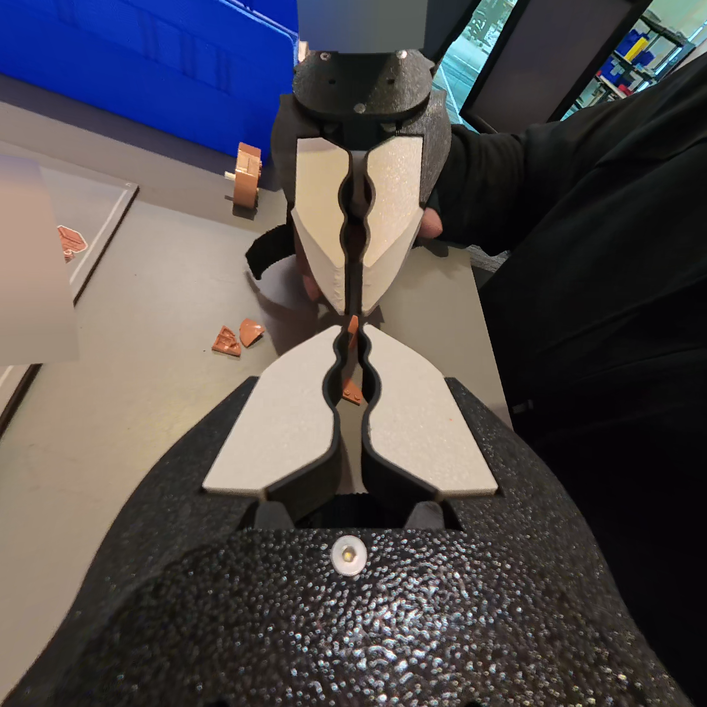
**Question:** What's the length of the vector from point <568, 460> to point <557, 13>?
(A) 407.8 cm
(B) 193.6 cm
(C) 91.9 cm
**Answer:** C

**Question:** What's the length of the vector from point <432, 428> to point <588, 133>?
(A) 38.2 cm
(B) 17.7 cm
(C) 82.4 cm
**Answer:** A

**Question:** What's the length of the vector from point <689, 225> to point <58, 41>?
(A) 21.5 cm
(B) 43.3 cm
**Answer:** B

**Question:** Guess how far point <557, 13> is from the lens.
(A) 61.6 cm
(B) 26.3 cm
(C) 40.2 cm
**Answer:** A

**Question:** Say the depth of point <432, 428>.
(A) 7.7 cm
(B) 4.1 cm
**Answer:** A

